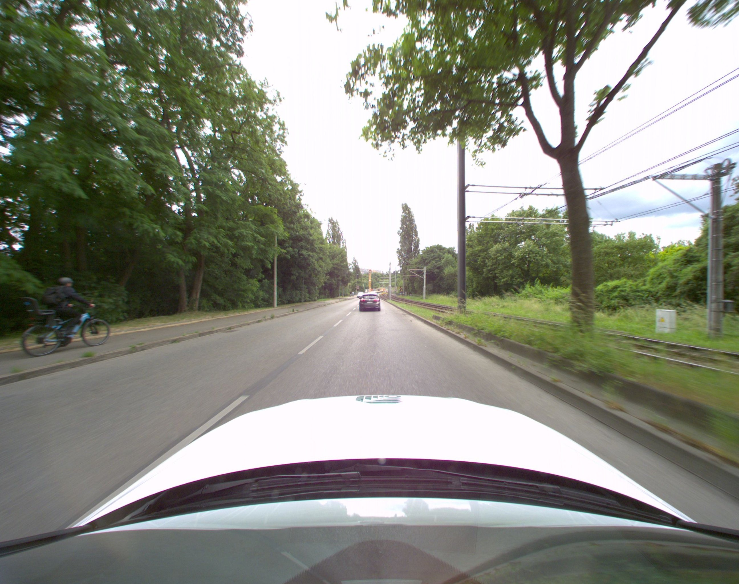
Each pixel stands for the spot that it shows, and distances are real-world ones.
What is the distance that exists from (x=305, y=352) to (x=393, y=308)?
20721 mm

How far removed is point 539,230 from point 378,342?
108ft

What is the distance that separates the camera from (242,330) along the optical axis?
1225 centimetres

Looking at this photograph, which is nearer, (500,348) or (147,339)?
(500,348)

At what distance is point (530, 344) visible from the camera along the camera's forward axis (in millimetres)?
5718

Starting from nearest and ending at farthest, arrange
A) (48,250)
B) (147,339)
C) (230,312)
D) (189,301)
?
(147,339)
(48,250)
(189,301)
(230,312)

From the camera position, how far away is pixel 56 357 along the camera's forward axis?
6.43 metres

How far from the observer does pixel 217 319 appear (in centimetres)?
1526

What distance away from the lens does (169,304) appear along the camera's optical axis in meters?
16.8

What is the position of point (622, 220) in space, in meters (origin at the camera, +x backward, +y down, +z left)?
(-12.68, -3.15, -11.35)

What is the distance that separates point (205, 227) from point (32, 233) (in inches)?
220

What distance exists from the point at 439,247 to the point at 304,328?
57565mm

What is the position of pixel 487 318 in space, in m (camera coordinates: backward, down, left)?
(-9.18, 0.93, -3.74)

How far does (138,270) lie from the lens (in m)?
15.3

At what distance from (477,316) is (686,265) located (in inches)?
751

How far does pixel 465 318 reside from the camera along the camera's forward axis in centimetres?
1030

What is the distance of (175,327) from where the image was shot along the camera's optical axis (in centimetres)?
1176

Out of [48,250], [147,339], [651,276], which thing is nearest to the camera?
[147,339]

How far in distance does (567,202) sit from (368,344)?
603cm

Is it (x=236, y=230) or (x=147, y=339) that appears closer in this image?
(x=147, y=339)

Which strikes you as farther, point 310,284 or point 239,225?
point 310,284

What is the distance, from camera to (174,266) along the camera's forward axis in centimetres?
1374

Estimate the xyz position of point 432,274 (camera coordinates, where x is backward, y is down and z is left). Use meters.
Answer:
(-60.91, -3.52, -12.83)
